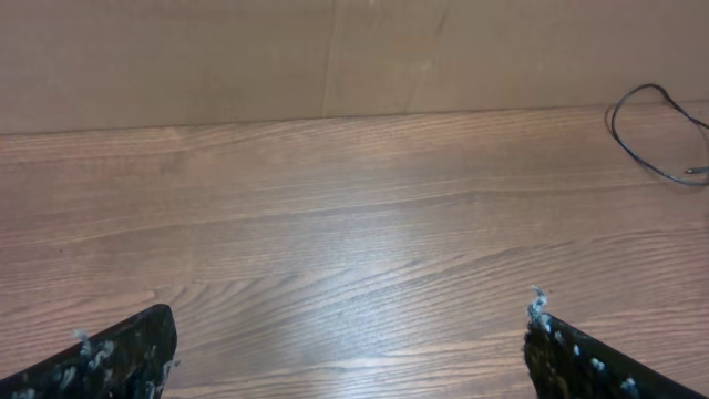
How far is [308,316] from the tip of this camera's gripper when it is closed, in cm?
41.8

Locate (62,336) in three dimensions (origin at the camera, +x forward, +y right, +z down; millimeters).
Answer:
(442, -364, 169)

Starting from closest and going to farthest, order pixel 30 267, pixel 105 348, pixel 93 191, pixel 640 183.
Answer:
pixel 105 348, pixel 30 267, pixel 93 191, pixel 640 183

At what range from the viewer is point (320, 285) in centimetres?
50.6

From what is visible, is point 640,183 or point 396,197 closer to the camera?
point 396,197

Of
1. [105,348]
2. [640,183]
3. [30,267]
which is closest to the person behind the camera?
[105,348]

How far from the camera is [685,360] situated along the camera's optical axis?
534 mm

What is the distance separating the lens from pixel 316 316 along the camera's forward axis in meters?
0.490

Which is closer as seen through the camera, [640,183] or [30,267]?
[30,267]

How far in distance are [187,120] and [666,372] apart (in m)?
0.813

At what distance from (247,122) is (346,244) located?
0.848 feet

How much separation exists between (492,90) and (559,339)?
602 millimetres

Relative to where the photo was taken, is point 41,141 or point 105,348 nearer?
point 105,348

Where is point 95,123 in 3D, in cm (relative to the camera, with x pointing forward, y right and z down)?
(53.7, -39.1, -11.5)

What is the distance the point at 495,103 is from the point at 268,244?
1.523 ft

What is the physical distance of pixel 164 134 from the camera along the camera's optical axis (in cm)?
56.3

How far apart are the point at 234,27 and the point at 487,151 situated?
1.457 feet

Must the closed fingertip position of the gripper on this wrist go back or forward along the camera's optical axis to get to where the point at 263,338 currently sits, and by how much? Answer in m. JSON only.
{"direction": "forward", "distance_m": 0.376}

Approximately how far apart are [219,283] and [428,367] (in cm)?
30.5

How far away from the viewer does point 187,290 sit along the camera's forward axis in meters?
0.481

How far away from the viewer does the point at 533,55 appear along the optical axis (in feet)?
1.790

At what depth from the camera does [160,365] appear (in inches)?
3.48

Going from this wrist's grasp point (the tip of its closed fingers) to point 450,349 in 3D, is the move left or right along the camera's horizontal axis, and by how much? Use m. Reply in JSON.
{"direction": "right", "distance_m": 0.132}

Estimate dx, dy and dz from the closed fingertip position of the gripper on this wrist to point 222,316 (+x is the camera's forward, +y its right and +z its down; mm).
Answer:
(380, -176, 120)

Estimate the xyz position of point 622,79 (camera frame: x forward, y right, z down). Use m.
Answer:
(0.637, 0.476, -0.216)

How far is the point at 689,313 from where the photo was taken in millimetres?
563

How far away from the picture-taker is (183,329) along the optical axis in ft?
1.518
